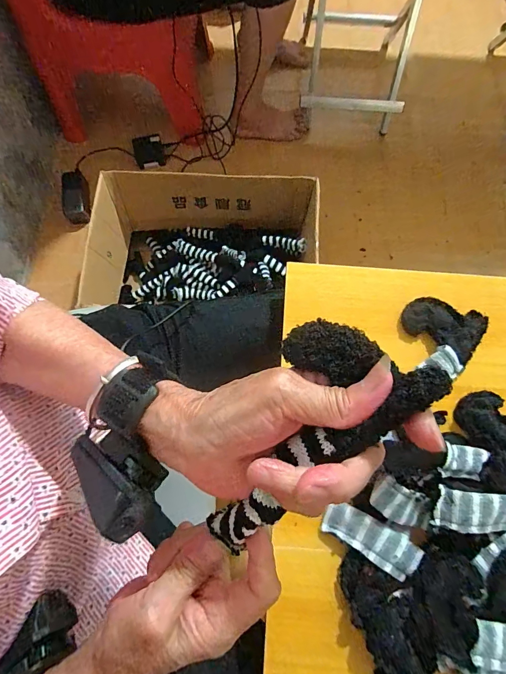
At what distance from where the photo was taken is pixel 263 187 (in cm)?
79.7

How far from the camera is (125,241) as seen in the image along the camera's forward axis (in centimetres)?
91.3

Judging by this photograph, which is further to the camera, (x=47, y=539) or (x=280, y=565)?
(x=280, y=565)

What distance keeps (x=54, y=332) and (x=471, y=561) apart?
0.391 metres

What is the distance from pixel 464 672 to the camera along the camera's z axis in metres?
0.302

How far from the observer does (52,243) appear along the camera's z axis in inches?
37.45

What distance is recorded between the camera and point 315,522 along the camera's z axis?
1.180 ft

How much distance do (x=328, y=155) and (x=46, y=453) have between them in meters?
1.024

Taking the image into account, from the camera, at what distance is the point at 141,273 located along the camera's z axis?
0.903 metres

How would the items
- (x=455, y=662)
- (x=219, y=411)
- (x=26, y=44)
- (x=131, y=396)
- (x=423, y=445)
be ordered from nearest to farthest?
(x=423, y=445) → (x=219, y=411) → (x=131, y=396) → (x=455, y=662) → (x=26, y=44)

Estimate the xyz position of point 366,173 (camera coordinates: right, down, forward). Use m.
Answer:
(0.317, -0.457, 1.016)

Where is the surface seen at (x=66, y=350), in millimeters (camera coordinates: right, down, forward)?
(-123, 8, 244)

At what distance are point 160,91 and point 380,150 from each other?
0.603 m

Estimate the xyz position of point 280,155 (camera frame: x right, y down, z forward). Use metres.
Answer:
(0.077, -0.511, 1.025)

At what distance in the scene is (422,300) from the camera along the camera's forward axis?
0.408 meters

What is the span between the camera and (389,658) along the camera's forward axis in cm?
32.0

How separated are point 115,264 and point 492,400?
29.74 inches

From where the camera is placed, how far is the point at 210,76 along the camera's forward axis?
112.6cm

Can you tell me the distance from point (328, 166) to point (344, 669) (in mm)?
1045

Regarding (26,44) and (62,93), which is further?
(62,93)

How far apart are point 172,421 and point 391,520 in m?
0.257

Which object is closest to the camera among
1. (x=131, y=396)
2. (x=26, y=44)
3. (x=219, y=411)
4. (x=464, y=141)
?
(x=219, y=411)

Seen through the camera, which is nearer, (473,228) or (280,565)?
(280,565)
